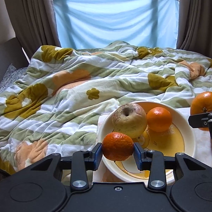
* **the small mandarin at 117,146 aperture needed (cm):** 3.1
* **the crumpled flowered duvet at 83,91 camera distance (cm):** 63.3
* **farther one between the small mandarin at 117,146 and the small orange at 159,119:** small orange
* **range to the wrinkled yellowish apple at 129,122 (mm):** 234
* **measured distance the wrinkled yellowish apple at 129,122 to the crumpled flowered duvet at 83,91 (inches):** 18.2
